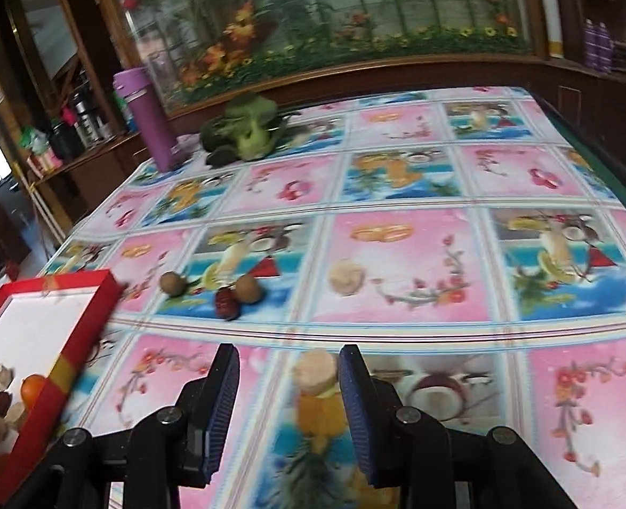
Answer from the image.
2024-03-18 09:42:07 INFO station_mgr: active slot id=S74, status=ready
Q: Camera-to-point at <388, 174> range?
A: That's 14.0 inches.
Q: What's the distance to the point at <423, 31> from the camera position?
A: Roughly 41.1 inches.
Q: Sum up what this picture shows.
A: A black two-fingered gripper is held over a table with a brightly patterned cloth, a few small round items, a red-edged box and a purple bottle.
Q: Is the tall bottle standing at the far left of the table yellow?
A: No, it's purple.
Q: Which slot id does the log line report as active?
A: S74
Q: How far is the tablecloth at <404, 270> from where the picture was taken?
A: The depth is 9.5 inches.
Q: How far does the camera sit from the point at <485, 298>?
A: Roughly 7.9 inches.
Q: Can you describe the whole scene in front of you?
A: My two black gripper fingers reach over a table covered with a colourful cloth printed with pink and blue squares of drinks, fruit and flowers. A few small round brown and reddish items and pale round pieces lie on it, with a red-rimmed box at the left and a purple bottle beside a leafy green item at the back. Behind the table are dark wooden furniture and a large glass panel with plants and orange flowers.
